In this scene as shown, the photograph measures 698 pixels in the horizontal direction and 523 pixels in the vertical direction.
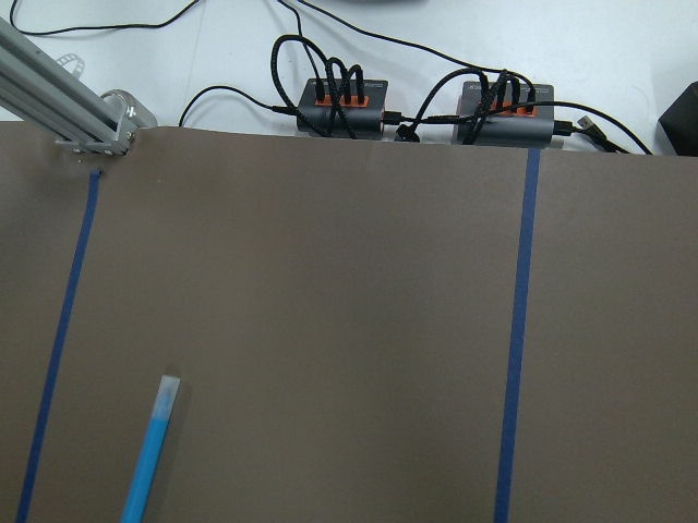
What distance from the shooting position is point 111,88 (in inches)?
25.08

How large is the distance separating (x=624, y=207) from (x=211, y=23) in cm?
52.3

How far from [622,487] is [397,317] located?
8.14 inches

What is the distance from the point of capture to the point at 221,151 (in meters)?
0.47

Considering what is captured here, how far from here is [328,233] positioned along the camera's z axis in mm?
443

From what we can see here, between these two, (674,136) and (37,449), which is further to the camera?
(674,136)

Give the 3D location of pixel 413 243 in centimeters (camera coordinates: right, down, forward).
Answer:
(5.5, -1.4, 43.0)

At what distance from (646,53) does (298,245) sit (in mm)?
432

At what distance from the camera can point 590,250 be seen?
0.41 meters

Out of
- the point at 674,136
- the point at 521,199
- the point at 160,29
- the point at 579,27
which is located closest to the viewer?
the point at 521,199

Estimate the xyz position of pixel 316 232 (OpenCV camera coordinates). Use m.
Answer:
(-0.029, -0.024, 0.445)

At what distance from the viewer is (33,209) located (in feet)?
1.62

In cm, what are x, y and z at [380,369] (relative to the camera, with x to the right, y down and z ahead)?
(2.5, 9.1, 41.3)

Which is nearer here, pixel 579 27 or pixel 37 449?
pixel 37 449

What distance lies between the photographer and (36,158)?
0.51m

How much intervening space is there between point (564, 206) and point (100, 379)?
1.406 feet

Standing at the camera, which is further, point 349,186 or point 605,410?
point 349,186

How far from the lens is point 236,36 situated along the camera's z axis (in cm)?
62.3

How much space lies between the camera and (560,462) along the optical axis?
0.38 meters

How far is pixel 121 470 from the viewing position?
1.405 feet

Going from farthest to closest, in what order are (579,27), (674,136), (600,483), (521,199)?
(579,27) → (674,136) → (521,199) → (600,483)

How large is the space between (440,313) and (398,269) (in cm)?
5.0

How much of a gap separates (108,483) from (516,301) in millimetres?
376
